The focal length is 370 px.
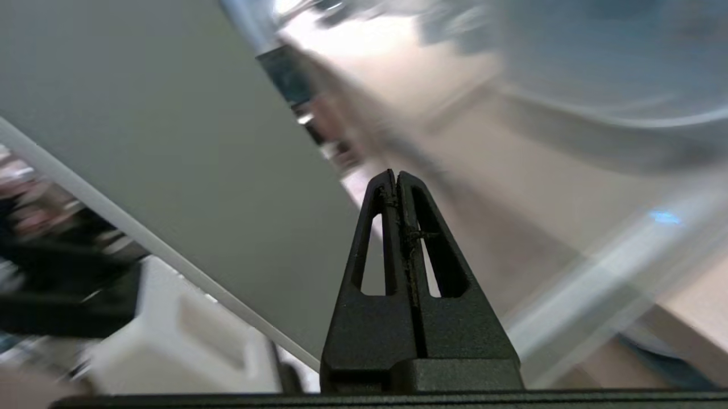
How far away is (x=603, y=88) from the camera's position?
0.496m

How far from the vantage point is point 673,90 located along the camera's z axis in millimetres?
431

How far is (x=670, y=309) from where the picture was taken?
1.064 feet

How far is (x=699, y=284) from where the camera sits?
12.70 inches

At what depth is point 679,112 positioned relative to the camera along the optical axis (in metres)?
0.410

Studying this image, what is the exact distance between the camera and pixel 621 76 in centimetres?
49.1
